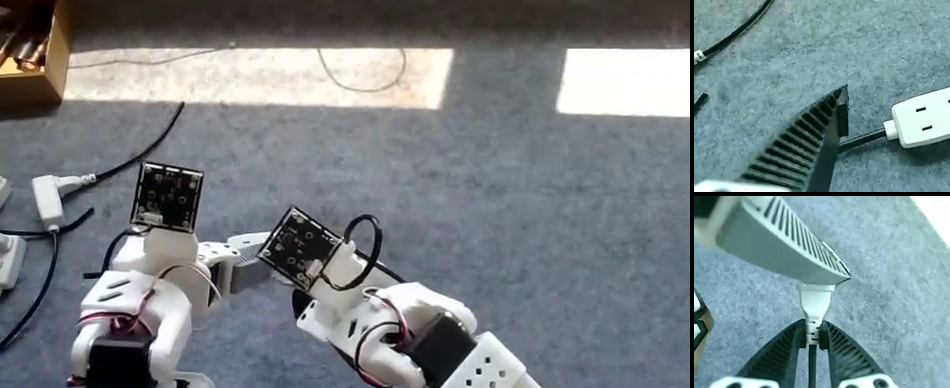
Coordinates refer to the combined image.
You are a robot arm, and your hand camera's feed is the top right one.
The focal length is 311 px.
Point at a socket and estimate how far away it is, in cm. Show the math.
Location: (933, 117)
Endpoints: (921, 95), (934, 142)
Size in pixels = √((934 - 921)² + (142 - 95)²) = 49 px
True size ≈ 3.1 cm
Distance = focal length · true size / size in pixels = 311 · 3.1 / 49 = 19.7 cm
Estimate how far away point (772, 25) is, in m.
0.262
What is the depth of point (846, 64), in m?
0.240
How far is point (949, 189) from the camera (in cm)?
19.9
